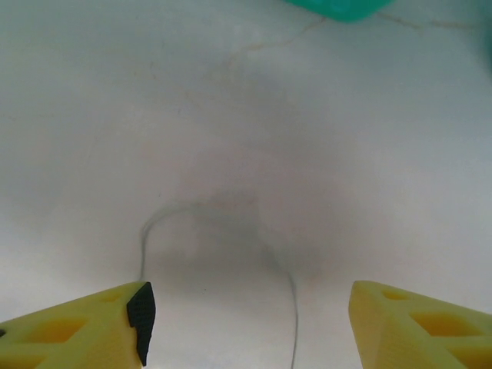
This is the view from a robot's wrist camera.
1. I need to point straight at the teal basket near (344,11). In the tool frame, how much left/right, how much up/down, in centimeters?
3.9 centimeters right, 8.3 centimeters up
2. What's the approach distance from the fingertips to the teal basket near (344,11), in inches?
3.1 inches
